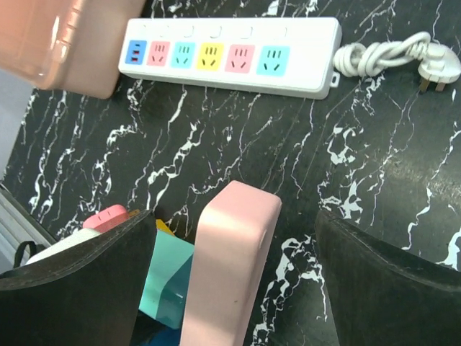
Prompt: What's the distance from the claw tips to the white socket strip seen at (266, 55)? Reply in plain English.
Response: I estimate 249 millimeters.

